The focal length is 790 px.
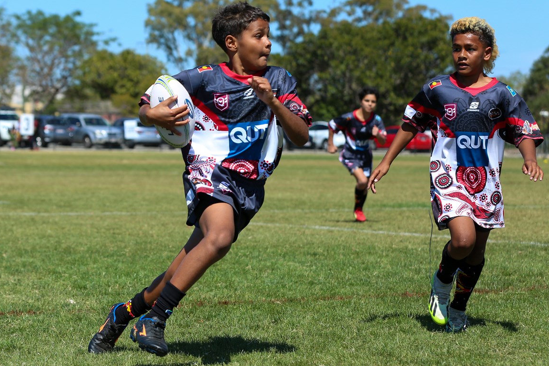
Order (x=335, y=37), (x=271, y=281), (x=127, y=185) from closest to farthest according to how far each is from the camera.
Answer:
1. (x=271, y=281)
2. (x=127, y=185)
3. (x=335, y=37)

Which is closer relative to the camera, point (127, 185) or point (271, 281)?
point (271, 281)

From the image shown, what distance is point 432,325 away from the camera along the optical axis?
5.05 meters

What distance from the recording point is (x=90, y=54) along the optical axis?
72.0 meters

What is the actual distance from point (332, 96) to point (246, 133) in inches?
1940

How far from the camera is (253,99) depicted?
4260mm

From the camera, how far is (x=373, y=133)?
39.5ft

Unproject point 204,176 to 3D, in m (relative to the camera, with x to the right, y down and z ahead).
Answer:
(-0.37, -0.03, 4.15)

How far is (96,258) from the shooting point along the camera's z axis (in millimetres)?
7720

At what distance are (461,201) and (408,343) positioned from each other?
37.1 inches

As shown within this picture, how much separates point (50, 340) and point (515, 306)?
312cm

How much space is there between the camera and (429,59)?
50.1m

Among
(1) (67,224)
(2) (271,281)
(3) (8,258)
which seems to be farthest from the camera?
(1) (67,224)

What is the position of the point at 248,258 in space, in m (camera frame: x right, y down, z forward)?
(-0.25, 0.74, 7.71)

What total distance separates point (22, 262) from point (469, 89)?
15.0ft

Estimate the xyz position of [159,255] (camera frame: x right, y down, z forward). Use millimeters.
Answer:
(-1159, 730, 7945)

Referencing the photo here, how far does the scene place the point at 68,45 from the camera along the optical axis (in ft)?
234

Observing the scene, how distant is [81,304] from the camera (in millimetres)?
5638

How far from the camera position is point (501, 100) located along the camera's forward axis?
492cm

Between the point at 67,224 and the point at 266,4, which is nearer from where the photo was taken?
the point at 67,224

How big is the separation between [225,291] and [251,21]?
258 centimetres

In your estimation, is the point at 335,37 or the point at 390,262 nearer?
the point at 390,262

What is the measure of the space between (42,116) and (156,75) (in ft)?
75.9
